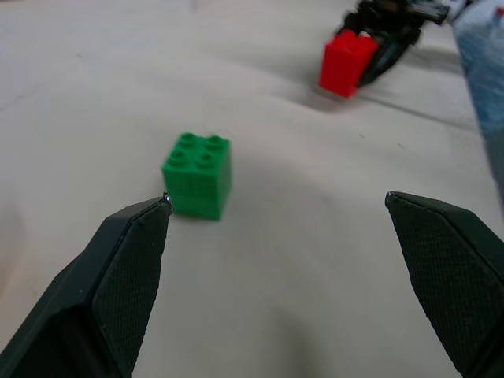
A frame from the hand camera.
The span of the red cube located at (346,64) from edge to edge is 36 millimetres.
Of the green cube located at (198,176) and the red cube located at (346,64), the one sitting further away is the red cube.
